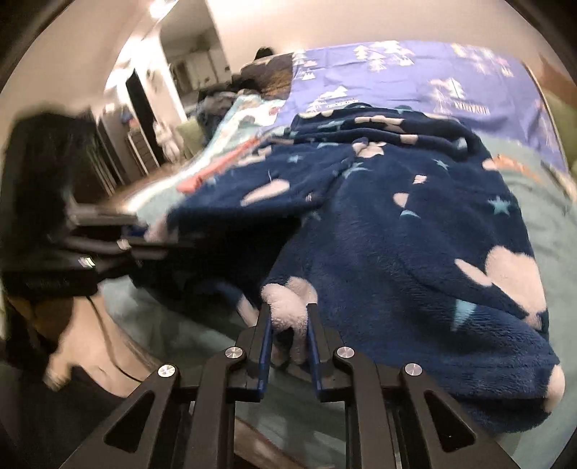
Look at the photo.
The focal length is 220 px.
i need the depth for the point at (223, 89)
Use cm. 107.9 centimetres
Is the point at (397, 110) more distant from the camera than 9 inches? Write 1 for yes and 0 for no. 1
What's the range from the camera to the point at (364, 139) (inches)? 11.7 inches
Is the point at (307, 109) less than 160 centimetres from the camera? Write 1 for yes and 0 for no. 1
